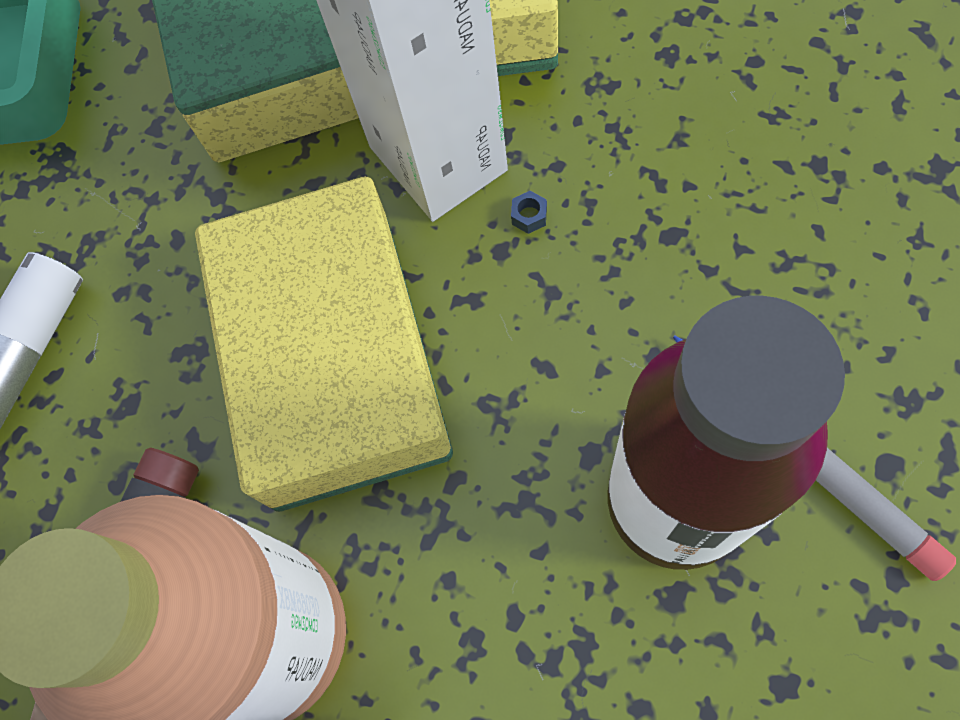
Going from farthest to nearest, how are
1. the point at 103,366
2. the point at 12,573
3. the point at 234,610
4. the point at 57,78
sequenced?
the point at 57,78, the point at 103,366, the point at 234,610, the point at 12,573

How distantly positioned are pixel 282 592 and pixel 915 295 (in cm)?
23.3

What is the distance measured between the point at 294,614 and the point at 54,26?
278 millimetres

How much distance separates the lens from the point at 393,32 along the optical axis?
0.231 m

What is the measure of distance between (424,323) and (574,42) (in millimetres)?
137

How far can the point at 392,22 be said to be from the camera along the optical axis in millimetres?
228

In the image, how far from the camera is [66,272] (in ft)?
1.023

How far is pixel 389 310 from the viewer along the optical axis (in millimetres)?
276

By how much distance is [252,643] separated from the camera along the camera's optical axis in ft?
0.634

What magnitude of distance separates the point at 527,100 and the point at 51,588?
250mm

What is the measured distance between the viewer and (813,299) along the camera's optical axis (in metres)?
0.298

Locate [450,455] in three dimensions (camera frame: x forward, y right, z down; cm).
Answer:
(28.6, -1.0, 3.2)

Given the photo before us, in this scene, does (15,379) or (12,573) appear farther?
(15,379)

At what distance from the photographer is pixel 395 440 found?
0.853 feet

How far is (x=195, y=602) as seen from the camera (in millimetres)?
184

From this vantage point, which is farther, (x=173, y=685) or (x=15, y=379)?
(x=15, y=379)

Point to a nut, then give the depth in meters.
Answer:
[526,203], 0.318 meters

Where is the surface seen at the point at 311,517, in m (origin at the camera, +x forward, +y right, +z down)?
(0.287, -0.057, 0.054)
